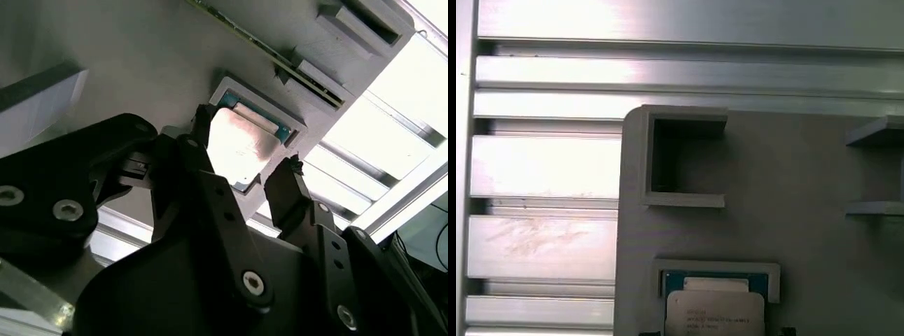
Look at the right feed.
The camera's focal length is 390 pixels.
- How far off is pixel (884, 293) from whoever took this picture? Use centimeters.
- 17.6 centimeters
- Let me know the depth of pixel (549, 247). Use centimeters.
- 19.1 centimeters
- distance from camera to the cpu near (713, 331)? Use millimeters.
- 162 millimeters
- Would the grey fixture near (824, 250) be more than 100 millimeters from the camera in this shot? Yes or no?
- Yes
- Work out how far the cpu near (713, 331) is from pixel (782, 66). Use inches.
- 5.2 inches
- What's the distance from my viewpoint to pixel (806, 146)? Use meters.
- 0.184 meters
